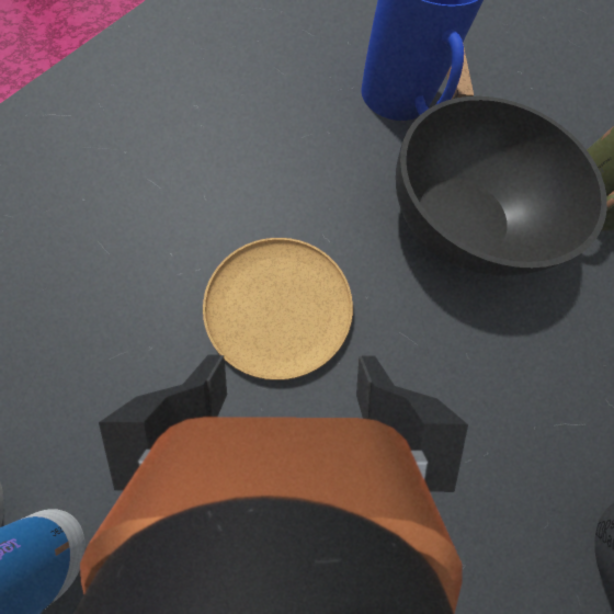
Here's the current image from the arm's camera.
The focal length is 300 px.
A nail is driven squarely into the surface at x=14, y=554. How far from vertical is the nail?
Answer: 90°
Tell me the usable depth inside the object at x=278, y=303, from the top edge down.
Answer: 9 mm
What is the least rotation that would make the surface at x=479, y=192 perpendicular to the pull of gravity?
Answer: 1°
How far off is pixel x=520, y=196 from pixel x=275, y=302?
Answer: 277 mm
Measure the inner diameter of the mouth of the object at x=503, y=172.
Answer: 168 mm
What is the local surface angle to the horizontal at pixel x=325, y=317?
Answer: 0°
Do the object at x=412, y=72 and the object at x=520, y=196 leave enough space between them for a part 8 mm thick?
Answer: no
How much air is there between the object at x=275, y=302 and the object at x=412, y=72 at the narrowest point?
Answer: 186 mm
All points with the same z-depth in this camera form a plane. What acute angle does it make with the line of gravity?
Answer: 72°
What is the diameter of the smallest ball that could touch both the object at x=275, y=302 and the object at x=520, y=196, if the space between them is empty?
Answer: 72 mm
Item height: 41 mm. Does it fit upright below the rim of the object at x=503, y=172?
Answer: yes
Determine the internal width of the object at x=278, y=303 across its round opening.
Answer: 127 mm
